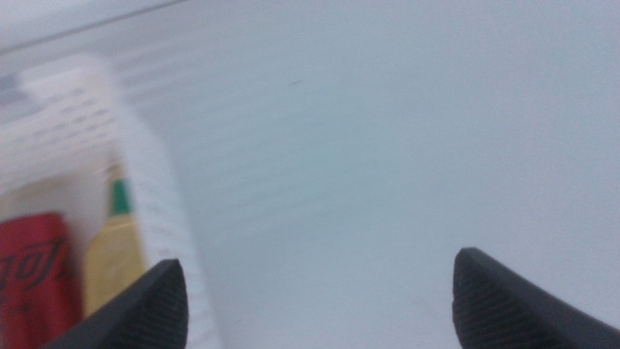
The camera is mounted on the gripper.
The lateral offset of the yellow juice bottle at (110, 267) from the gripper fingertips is 151 mm left.
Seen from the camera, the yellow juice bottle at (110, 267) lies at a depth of 327 mm.
